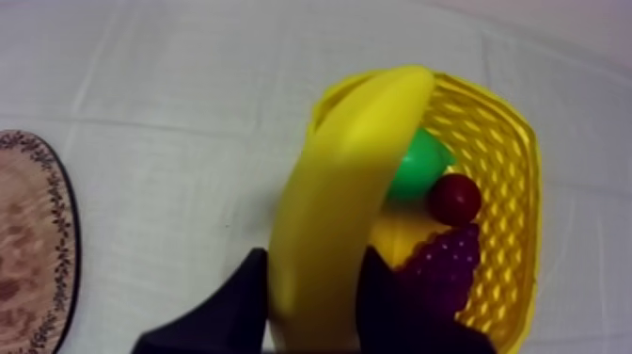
Q1. Could a parallel gripper set to 70 mm close around the small red fruit at (x=455, y=198)? (Y/N)
A1. Y.

Q2. I'd like the distance from the camera to the small red fruit at (x=455, y=198).
A2. 272 mm.

